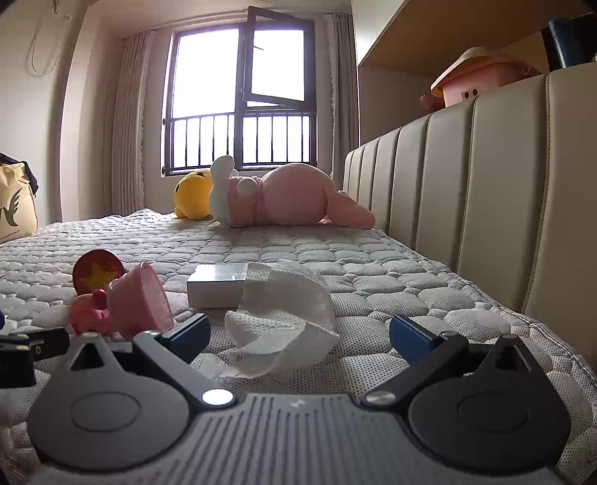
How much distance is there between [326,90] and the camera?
2017mm

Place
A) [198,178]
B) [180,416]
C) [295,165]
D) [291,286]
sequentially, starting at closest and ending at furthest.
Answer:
[180,416] → [291,286] → [295,165] → [198,178]

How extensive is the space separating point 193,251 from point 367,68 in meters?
1.392

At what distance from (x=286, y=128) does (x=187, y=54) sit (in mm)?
1267

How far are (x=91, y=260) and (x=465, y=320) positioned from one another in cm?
44.0

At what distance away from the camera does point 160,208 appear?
2.189 meters

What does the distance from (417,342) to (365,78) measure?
1598mm

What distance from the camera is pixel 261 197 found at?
2.664 ft

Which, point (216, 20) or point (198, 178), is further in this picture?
point (216, 20)

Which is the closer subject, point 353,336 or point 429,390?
point 429,390

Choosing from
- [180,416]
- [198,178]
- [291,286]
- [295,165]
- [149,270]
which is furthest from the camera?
[198,178]

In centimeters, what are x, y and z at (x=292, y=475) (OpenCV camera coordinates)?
(-0.1, 3.7, 3.5)

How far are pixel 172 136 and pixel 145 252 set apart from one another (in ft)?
6.637

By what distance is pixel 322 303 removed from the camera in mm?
266

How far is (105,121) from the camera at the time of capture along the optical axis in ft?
6.037

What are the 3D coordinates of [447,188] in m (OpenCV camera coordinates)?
(0.290, -0.121, 0.479)

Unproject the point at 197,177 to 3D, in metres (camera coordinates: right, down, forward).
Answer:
(-0.390, -0.282, 1.006)

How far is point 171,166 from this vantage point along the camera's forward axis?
2195mm

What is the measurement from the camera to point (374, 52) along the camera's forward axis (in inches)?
43.24

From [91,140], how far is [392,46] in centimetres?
227.9

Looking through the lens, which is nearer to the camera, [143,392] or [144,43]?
[143,392]

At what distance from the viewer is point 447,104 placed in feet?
2.045

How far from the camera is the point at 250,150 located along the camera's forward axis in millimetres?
2222
